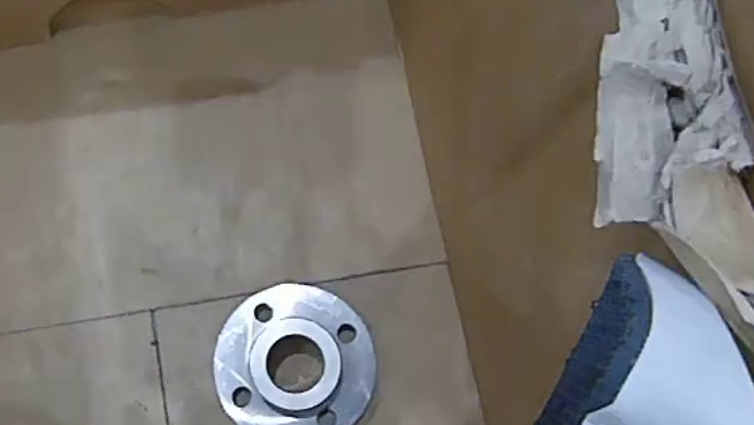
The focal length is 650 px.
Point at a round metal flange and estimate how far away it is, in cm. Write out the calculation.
Location: (293, 358)
Endpoints: (214, 367), (377, 367)
Size in pixels = 377 − 214 = 163 px
Physical size ≈ 5.5 cm
Depth = focal length × physical size / size in pixels = 650 × 5.5 / 163 = 21.9 cm
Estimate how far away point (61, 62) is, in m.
0.248
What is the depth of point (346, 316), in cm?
21.7
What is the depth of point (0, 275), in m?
0.235
